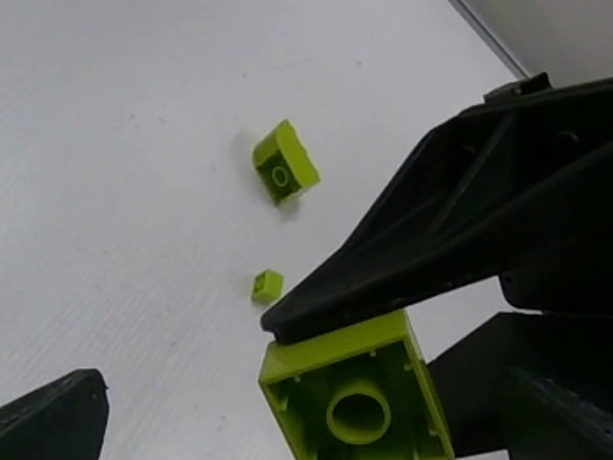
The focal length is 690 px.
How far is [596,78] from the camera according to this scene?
0.790 m

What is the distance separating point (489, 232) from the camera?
13.7cm

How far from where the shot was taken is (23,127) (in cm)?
39.3

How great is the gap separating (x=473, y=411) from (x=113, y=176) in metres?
0.308

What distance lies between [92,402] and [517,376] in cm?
8.9

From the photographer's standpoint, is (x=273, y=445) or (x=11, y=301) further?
(x=273, y=445)

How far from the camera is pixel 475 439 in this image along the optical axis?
0.489ft

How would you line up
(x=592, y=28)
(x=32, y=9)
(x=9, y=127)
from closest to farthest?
(x=9, y=127) → (x=32, y=9) → (x=592, y=28)

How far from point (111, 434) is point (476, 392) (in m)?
0.247

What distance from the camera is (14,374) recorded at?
33.6cm

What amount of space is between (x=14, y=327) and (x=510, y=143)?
0.899 ft

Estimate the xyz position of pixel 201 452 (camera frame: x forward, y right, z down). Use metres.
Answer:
(0.374, -0.059, 0.124)

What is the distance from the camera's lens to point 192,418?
1.244 ft

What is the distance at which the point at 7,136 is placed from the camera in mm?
385

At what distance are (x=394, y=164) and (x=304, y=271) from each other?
0.482 feet

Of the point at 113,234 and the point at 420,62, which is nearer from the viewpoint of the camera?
the point at 113,234

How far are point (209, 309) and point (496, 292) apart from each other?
0.276 metres

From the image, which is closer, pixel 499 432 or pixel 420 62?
pixel 499 432

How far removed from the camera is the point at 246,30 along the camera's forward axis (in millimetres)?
526

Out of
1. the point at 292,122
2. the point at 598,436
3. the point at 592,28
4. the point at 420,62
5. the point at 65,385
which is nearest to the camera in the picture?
the point at 598,436

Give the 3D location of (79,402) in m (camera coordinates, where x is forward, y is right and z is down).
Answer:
(0.137, -0.046, 0.035)

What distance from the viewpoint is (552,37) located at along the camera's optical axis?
779mm

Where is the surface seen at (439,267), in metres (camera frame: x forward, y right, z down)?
(0.140, 0.027, 0.008)
